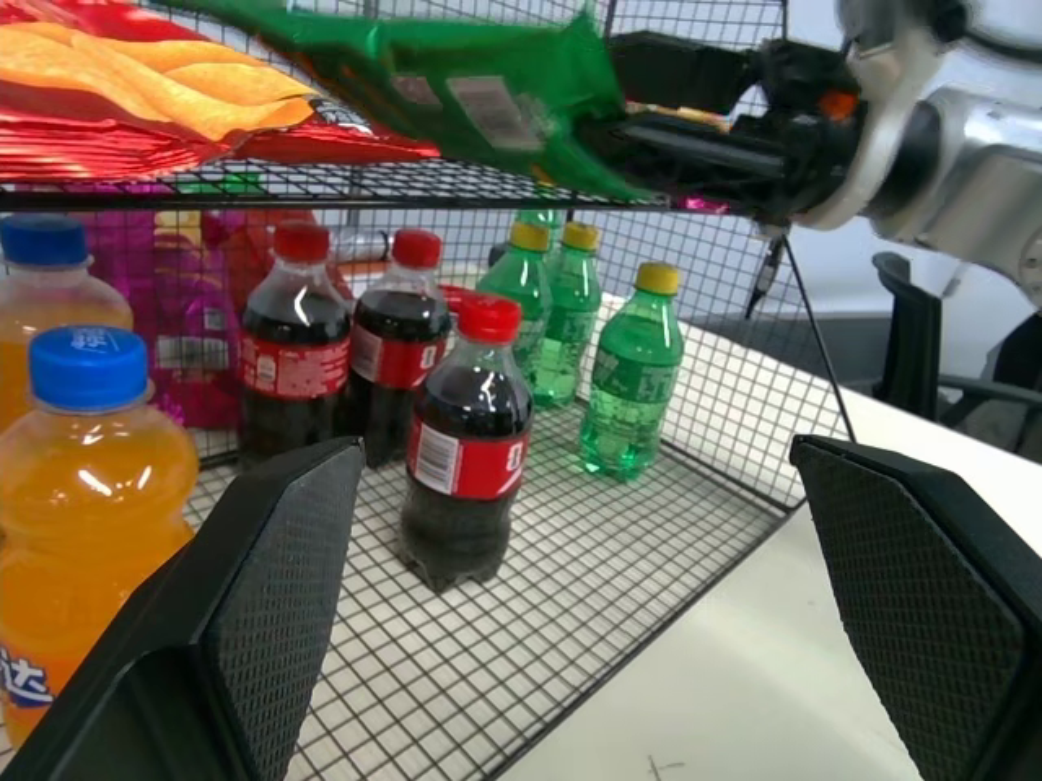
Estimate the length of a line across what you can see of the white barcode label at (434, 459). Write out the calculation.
Actual span ~ 2.0 cm
Edge pixels: (418, 457), (457, 462)
Apparent span = sqrt((457 - 418)**2 + (462 - 457)**2) = 39 px
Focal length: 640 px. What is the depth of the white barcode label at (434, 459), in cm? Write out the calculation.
Depth = focal length * actual span / apparent span = 640 * 2.0 / 39 = 32.8 cm
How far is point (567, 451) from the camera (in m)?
0.489
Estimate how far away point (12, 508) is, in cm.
18.1
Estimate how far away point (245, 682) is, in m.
0.063
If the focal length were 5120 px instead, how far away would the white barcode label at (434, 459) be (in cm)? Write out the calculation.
Depth = focal length * actual span / apparent span = 5120 * 2.0 / 39 = 262.6 cm
